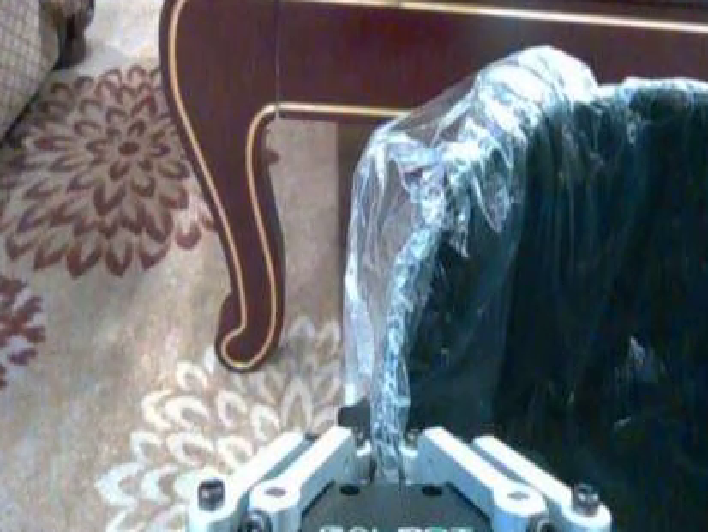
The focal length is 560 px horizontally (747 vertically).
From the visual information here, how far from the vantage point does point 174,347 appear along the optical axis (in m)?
0.81

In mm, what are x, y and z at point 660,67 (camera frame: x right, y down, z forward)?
(329, -160, 593)

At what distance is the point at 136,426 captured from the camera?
0.73 meters

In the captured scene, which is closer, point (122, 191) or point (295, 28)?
point (295, 28)

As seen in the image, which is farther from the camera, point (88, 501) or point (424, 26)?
point (88, 501)

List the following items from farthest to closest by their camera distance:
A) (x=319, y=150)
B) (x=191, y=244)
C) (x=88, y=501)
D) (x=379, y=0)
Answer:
(x=319, y=150), (x=191, y=244), (x=88, y=501), (x=379, y=0)

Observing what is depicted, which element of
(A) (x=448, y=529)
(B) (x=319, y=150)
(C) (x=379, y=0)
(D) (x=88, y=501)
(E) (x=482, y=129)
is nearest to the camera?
(A) (x=448, y=529)

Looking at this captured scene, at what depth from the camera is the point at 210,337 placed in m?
0.83

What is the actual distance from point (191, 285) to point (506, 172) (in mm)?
766

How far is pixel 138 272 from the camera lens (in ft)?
2.96

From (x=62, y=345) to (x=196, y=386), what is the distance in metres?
0.21

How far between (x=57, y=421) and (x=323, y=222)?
1.588 feet

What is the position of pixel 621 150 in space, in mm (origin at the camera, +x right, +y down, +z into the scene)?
(104, -34, 216)

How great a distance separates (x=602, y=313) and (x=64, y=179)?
1.03 meters

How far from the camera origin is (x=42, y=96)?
1179mm

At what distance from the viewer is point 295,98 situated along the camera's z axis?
1.960ft

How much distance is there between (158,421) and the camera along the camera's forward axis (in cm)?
73.8

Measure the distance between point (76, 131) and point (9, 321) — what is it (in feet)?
1.33

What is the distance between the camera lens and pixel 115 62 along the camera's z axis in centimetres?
129.7

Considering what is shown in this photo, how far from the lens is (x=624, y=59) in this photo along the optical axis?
58.9cm

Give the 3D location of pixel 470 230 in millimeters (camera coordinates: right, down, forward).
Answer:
(41, -10, 197)

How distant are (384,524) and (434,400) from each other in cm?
8.9
